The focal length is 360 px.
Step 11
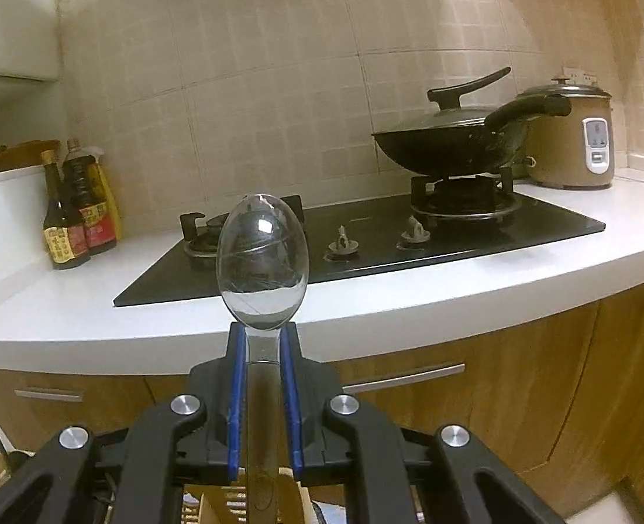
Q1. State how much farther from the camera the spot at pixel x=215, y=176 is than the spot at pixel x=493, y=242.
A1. 411 mm

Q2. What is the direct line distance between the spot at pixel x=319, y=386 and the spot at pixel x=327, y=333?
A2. 250 mm

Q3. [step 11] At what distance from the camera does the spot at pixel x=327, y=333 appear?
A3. 340 mm

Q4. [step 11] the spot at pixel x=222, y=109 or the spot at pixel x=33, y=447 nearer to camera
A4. The spot at pixel x=33, y=447

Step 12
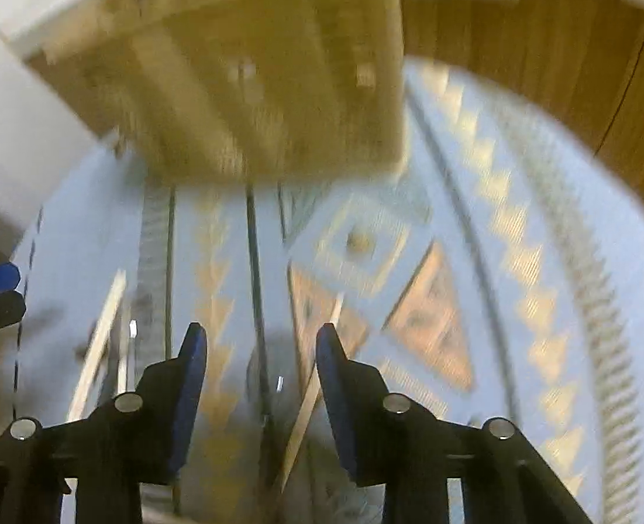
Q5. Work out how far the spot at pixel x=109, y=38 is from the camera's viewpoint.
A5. 122 mm

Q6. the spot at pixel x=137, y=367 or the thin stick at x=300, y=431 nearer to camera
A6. The thin stick at x=300, y=431

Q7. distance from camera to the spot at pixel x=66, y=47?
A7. 124 mm

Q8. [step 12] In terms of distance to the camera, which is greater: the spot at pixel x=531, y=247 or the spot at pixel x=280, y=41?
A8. The spot at pixel x=531, y=247

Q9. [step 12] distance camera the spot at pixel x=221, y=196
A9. 244 mm

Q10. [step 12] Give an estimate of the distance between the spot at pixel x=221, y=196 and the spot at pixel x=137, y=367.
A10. 132 mm

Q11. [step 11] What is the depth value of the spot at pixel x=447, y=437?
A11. 72 mm

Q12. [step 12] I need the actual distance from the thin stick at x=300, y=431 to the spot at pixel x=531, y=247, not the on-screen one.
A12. 168 mm

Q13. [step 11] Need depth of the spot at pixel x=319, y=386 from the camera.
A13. 93 mm

